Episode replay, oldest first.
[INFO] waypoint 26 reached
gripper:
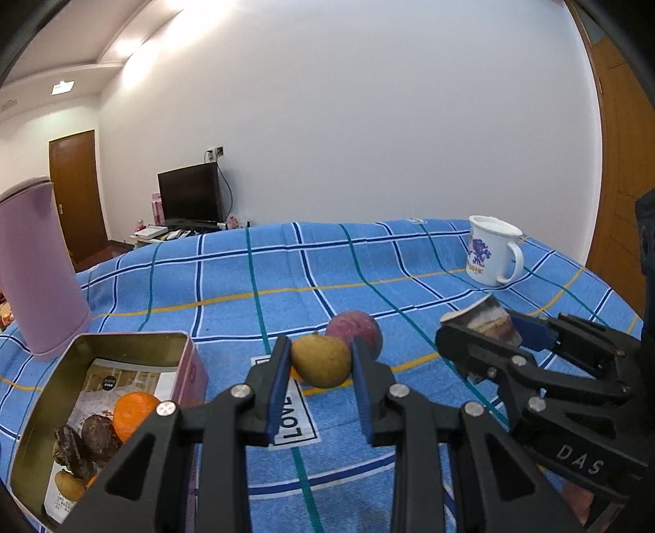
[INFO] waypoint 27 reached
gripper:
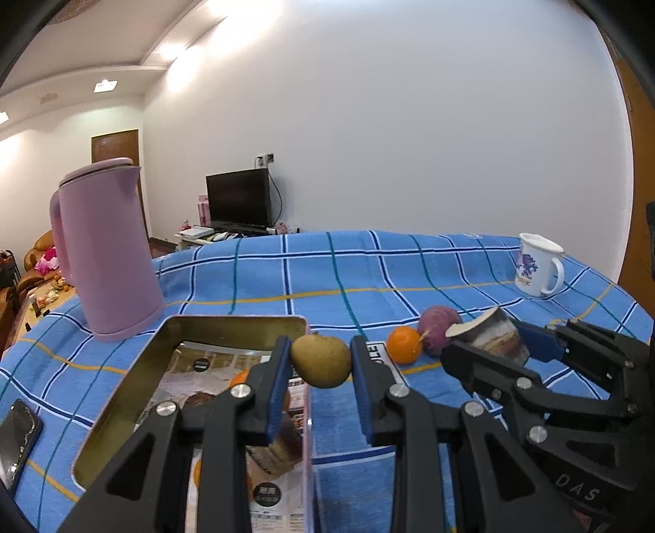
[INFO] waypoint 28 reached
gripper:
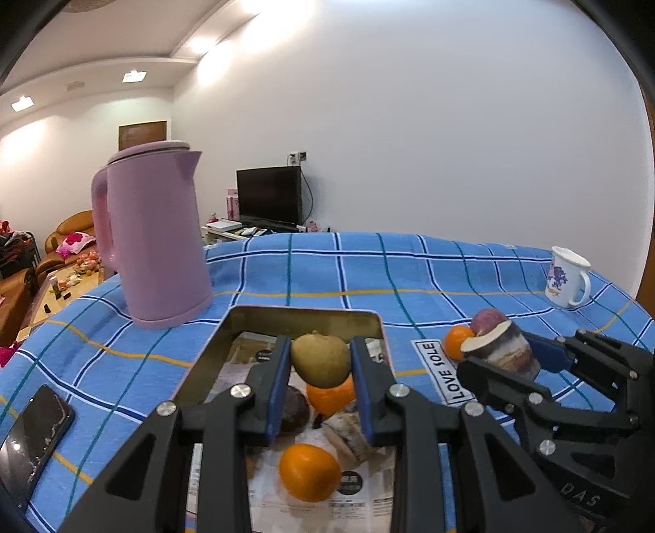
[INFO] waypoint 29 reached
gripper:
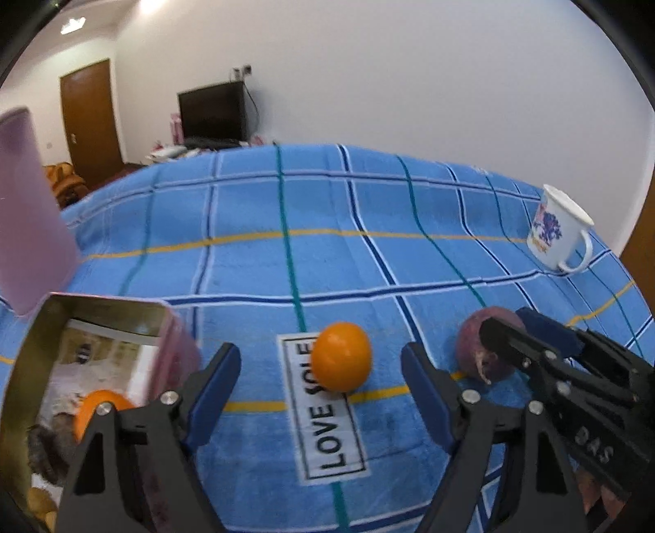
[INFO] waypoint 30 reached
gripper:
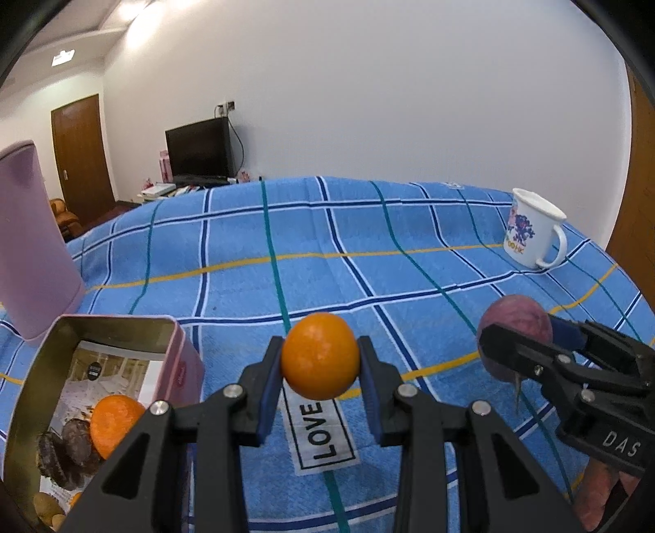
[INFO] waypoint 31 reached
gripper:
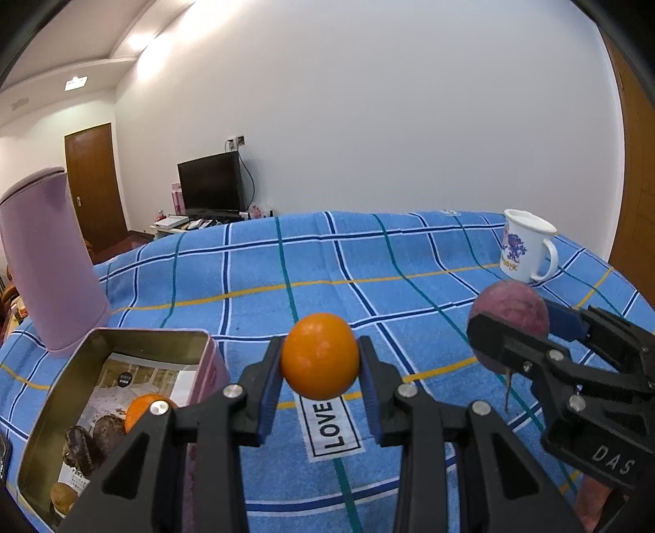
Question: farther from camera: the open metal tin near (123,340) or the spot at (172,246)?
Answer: Depth comparison of the open metal tin near (123,340) and the spot at (172,246): the farther is the spot at (172,246).

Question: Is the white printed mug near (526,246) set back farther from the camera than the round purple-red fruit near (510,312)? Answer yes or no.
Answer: yes

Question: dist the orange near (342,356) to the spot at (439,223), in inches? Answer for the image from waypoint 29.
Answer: As the crow flies, the orange near (342,356) to the spot at (439,223) is 9.2 inches.

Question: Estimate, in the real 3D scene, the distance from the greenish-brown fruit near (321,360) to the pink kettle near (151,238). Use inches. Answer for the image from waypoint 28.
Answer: Between the greenish-brown fruit near (321,360) and the pink kettle near (151,238), the distance is 10.0 inches.

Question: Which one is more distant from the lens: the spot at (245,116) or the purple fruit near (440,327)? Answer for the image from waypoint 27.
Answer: Between the spot at (245,116) and the purple fruit near (440,327), the one lying at greater depth is the spot at (245,116).

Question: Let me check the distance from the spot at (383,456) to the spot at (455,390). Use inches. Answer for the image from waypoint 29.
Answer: The straight-line distance between the spot at (383,456) and the spot at (455,390) is 2.6 inches.

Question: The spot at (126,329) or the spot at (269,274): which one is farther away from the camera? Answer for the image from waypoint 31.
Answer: Measured from the camera, the farther of the spot at (126,329) and the spot at (269,274) is the spot at (269,274).

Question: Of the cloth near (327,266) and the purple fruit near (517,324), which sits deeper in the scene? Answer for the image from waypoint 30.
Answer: Comparing how far the cloth near (327,266) and the purple fruit near (517,324) are from the camera, the farther is the cloth.

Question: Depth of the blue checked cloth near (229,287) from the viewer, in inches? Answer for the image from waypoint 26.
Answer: The depth of the blue checked cloth near (229,287) is 12.6 inches.

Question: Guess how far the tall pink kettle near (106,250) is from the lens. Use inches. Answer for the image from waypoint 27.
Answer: Measured from the camera, the tall pink kettle near (106,250) is 8.6 inches away.

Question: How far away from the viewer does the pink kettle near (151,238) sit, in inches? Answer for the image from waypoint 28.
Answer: The pink kettle near (151,238) appears at a camera distance of 9.4 inches.

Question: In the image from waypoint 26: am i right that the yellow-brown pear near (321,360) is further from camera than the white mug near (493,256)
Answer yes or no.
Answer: no

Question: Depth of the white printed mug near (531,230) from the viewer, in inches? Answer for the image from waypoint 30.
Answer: The image puts the white printed mug near (531,230) at a depth of 9.9 inches.

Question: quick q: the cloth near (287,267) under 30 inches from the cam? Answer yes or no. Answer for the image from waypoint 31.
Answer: yes

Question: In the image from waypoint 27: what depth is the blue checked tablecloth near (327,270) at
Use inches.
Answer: The estimated depth of the blue checked tablecloth near (327,270) from the camera is 15.2 inches.

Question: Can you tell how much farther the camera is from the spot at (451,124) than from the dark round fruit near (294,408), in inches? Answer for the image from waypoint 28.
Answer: The depth gap between the dark round fruit near (294,408) and the farther spot at (451,124) is 35.3 inches.

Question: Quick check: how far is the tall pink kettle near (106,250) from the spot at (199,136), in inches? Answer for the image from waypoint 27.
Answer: Straight-line distance, the tall pink kettle near (106,250) to the spot at (199,136): 100.2 inches.

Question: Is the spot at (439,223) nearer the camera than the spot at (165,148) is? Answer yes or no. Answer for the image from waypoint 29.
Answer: yes

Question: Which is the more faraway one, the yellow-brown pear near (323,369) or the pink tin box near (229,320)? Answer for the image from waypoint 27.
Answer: Of the yellow-brown pear near (323,369) and the pink tin box near (229,320), the camera is farther from the pink tin box.

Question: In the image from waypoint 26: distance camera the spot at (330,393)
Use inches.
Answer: In camera coordinates, the spot at (330,393) has a depth of 7.4 inches.

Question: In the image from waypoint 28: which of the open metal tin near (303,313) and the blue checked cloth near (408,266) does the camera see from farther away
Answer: Comparing the blue checked cloth near (408,266) and the open metal tin near (303,313), the more distant object is the blue checked cloth.

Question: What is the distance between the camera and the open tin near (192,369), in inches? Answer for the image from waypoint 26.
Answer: Looking through the camera, the open tin near (192,369) is about 6.6 inches away.

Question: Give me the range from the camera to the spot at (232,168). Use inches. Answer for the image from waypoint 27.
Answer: From the lens, the spot at (232,168) is about 76.9 inches away.

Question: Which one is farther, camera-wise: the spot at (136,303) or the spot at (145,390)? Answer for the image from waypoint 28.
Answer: Of the two, the spot at (136,303) and the spot at (145,390), the farther is the spot at (136,303).

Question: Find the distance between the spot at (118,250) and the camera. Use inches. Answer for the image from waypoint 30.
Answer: Looking through the camera, the spot at (118,250) is about 10.0 inches away.

